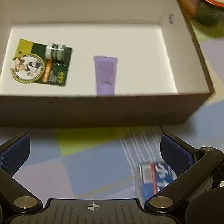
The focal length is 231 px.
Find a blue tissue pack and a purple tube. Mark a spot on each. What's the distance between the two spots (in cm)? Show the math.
Blue tissue pack: at (152, 180), depth: about 28.3 cm
Purple tube: at (106, 74), depth: about 41.0 cm
Offset in the image plane: about 15.6 cm
Depth offset = 41.0 - 28.3 = 12.7 cm
Total distance = sqrt(offset in the image plane^2 + depth offset^2) = sqrt(15.6^2 + 12.7^2) = 20.1 cm
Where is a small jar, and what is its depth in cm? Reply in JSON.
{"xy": [55, 53], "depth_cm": 41.6}
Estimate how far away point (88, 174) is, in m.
0.31
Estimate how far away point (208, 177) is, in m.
0.07
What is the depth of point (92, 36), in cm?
46.8
